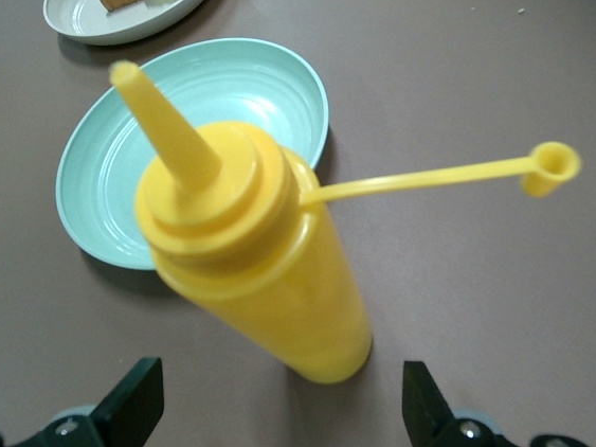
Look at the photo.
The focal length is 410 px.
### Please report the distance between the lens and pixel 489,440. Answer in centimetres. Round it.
Depth: 10 cm.

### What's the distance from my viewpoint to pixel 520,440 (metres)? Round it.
About 0.18 m from the camera.

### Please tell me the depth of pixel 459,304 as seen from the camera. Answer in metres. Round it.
It's about 0.21 m away.

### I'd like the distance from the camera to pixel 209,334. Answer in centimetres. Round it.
Approximately 24 cm.

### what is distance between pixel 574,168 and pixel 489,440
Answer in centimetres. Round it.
7 cm

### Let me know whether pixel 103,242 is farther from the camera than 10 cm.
Yes.

